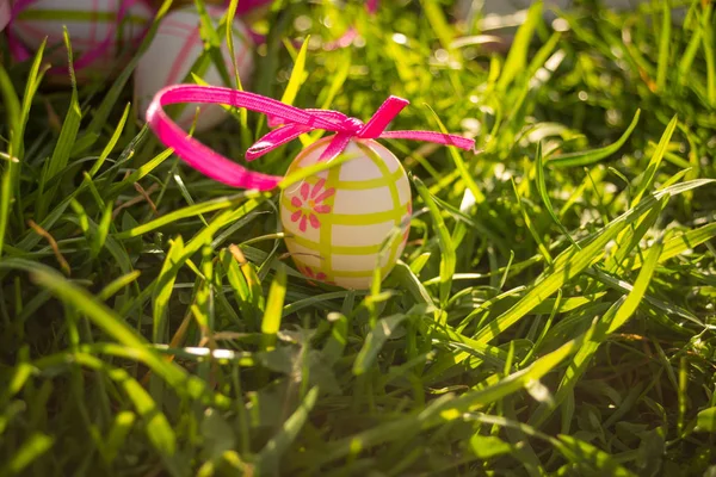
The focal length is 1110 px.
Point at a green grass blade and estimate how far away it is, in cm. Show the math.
Position in the image: (61, 142)
Edge pixels: (42, 218), (66, 28)
Size in the image = √((66 − 42)² + (218 − 28)²) = 192 px
Actual size ≈ 6.4 cm
Distance from the camera = focal length × actual size ÷ size in the image = 1110 × 6.4 ÷ 192 = 37.0 cm
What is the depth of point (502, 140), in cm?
46.3
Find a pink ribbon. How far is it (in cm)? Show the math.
Position in the image: (278, 135)
Edge pixels: (149, 125), (474, 142)
Size in the image = √((474 − 149)² + (142 − 125)²) = 325 px
Actual size ≈ 10.4 cm
Distance from the camera = focal length × actual size ÷ size in the image = 1110 × 10.4 ÷ 325 = 35.5 cm
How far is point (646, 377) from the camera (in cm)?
37.9
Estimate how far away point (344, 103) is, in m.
0.51
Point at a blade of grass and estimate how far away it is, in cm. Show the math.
Position in the image: (547, 194)
Edge pixels: (537, 143), (578, 249)
Size in the image = √((578 − 537)² + (249 − 143)²) = 114 px
Actual size ≈ 3.8 cm
Distance from the camera = focal length × actual size ÷ size in the image = 1110 × 3.8 ÷ 114 = 37.0 cm
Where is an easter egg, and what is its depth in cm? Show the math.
Position in the image: (346, 215)
Edge pixels: (325, 282), (371, 141)
Size in the image = √((371 − 325)² + (282 − 141)²) = 148 px
Actual size ≈ 4.8 cm
Distance from the camera = focal length × actual size ÷ size in the image = 1110 × 4.8 ÷ 148 = 36.0 cm
